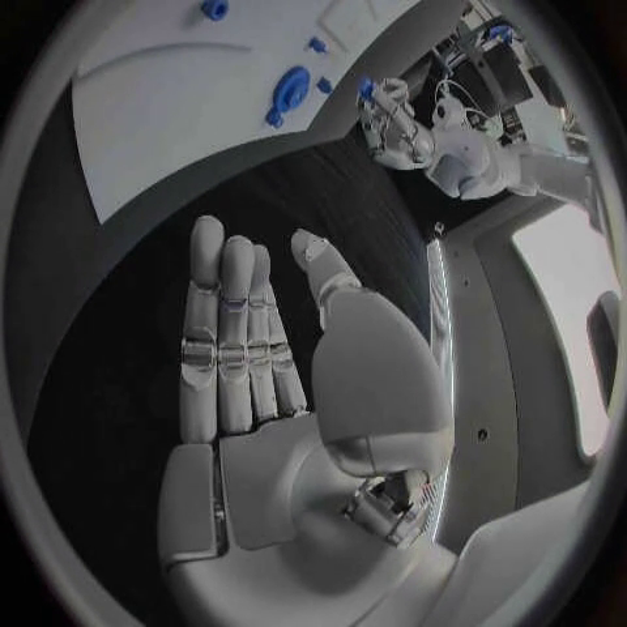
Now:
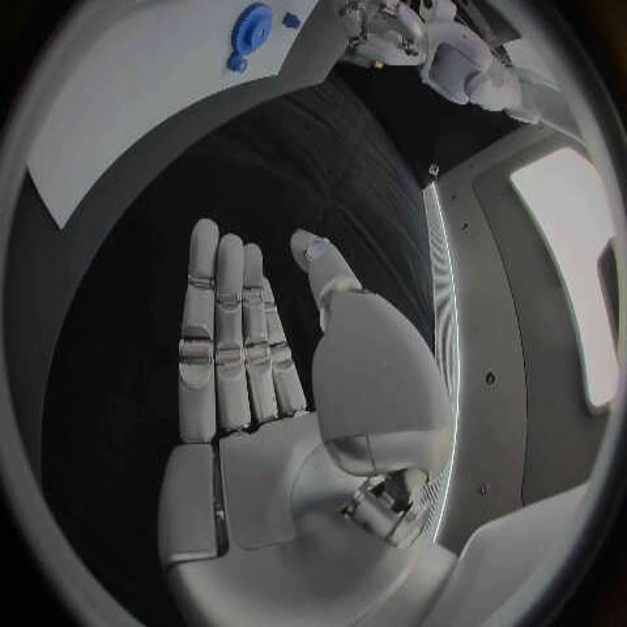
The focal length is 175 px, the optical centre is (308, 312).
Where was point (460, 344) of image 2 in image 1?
[454, 398]
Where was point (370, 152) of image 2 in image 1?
[380, 204]
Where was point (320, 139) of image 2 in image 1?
[335, 187]
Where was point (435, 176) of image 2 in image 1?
[440, 234]
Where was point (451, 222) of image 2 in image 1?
[452, 278]
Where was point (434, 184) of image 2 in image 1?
[438, 241]
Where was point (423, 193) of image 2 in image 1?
[427, 249]
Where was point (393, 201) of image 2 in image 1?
[398, 254]
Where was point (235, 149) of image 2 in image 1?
[258, 184]
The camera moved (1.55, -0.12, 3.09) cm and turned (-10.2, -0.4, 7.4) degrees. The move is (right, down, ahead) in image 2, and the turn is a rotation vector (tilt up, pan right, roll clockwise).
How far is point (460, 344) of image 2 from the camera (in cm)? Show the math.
Same point in image 1: (454, 398)
Lens distortion: too large to triangulate
Depth ≈ 126.8 cm
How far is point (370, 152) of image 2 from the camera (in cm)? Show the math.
Same point in image 1: (380, 204)
Lens distortion: too large to triangulate
Depth ≈ 136.7 cm
